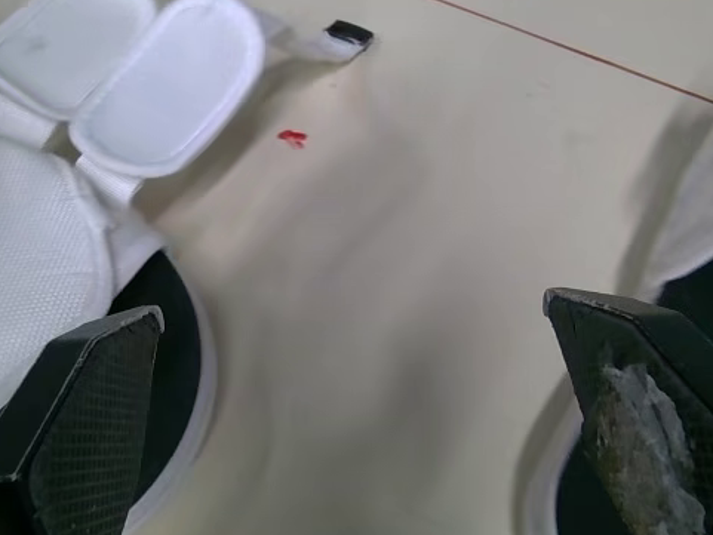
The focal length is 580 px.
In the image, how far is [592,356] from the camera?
0.088 metres

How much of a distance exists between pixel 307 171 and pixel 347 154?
0.065ft

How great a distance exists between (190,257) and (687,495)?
190 millimetres

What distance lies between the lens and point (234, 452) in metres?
0.185

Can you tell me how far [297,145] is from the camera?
258mm

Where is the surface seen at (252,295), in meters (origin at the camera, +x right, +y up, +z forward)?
(-0.039, -0.011, 0.217)

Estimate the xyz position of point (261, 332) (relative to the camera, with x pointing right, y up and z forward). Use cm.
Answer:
(-3.4, -2.4, 20.8)

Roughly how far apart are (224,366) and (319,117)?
4.99 inches

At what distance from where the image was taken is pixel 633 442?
0.077m

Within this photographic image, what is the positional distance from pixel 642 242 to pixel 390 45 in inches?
6.02

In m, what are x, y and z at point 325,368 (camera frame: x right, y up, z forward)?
(-0.011, -0.035, 0.203)

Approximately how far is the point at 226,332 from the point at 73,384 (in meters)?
0.142

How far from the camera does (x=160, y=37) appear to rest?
0.669 feet

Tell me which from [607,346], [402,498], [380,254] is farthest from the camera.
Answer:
[380,254]

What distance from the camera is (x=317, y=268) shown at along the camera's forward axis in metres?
0.224

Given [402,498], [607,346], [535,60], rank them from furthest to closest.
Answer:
1. [535,60]
2. [402,498]
3. [607,346]

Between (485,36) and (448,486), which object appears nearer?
(448,486)

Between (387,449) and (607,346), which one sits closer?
(607,346)

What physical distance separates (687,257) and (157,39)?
0.630 ft

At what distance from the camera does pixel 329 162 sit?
10.00 inches

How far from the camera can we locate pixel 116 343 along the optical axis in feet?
0.263

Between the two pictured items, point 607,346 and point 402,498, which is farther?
point 402,498

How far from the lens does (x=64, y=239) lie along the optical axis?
170 millimetres
